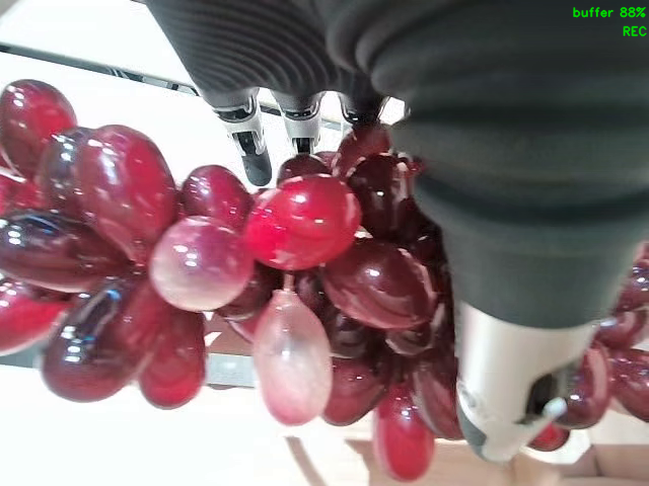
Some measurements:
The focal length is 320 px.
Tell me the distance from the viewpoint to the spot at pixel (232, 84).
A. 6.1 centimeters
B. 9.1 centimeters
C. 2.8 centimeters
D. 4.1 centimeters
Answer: B
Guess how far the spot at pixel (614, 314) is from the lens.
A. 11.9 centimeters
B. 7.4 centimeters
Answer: A
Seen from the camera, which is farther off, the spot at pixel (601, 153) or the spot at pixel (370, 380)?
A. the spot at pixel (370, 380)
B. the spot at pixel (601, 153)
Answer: A
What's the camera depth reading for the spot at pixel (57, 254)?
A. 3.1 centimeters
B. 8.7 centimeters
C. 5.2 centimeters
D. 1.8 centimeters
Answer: B
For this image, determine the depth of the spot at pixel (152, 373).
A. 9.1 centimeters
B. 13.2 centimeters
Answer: A
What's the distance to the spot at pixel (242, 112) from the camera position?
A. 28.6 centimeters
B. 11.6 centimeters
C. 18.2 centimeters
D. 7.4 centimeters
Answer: B
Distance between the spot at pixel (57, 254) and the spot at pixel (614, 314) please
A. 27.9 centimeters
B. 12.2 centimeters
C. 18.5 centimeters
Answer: C
